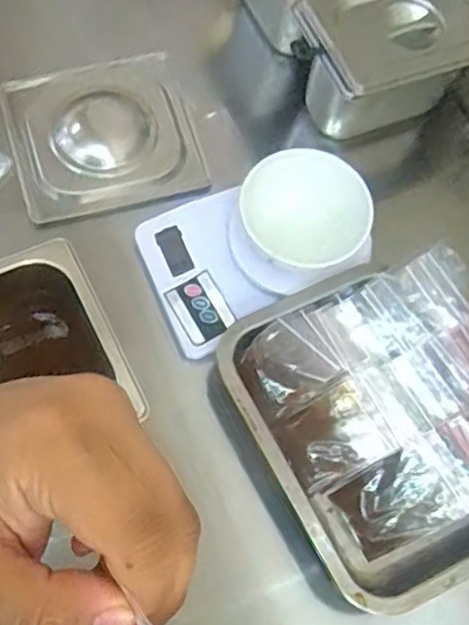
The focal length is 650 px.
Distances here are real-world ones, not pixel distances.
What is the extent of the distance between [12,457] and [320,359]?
395mm

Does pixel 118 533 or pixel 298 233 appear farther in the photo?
pixel 298 233

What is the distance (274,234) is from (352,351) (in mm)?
127

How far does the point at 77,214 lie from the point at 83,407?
45.6 centimetres

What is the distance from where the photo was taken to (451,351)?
0.560m

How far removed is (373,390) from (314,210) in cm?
16.6

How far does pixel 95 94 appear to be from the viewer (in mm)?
675

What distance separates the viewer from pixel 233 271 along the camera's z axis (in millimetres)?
596

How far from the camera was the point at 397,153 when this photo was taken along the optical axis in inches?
30.43

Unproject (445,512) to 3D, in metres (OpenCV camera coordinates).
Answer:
(0.165, 0.158, 0.517)

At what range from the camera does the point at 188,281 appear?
0.593 m

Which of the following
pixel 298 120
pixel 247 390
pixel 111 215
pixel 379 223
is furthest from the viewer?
pixel 379 223

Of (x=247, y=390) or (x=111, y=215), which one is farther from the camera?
(x=111, y=215)

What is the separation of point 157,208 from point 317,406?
9.61 inches

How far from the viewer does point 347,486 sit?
543mm

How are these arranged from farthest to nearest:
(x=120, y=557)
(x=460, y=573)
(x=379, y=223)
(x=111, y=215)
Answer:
(x=379, y=223)
(x=111, y=215)
(x=460, y=573)
(x=120, y=557)

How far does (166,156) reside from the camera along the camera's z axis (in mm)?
652

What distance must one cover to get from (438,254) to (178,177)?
246mm

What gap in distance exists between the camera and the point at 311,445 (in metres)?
0.534

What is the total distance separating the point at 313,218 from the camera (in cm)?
60.3

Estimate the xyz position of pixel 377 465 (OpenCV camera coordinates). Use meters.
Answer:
(0.116, 0.125, 0.535)

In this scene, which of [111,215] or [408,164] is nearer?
[111,215]

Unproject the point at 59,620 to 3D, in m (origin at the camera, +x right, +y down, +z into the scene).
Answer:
(-0.048, 0.086, 0.168)
